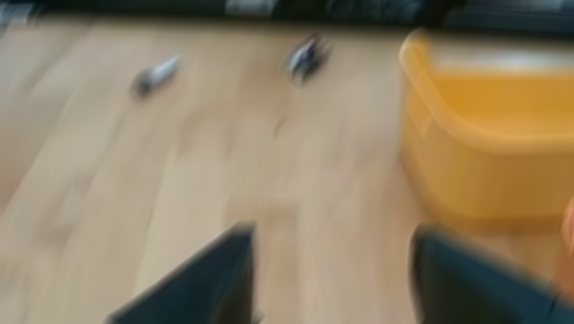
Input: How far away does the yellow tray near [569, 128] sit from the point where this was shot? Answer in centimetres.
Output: The estimated depth of the yellow tray near [569, 128] from the camera is 44.7 cm.
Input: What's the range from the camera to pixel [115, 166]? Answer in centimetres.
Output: By my estimate, pixel [115, 166] is 38.4 cm from the camera.
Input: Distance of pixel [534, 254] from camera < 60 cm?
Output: yes
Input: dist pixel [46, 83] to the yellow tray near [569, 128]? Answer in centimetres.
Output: Straight-line distance, pixel [46, 83] to the yellow tray near [569, 128]: 45.4 cm.
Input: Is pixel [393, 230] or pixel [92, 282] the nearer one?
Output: Depth-wise, of pixel [393, 230] and pixel [92, 282], the nearer is pixel [92, 282].
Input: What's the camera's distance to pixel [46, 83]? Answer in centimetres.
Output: From the viewpoint of this photo, pixel [46, 83] is 46.6 cm away.
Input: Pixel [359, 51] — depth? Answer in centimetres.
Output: The camera is separated from pixel [359, 51] by 54.9 cm.
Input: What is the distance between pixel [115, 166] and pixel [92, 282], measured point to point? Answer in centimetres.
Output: Between pixel [115, 166] and pixel [92, 282], the distance is 10.5 cm.
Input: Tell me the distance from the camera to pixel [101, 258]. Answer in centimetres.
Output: The depth at pixel [101, 258] is 31.7 cm.
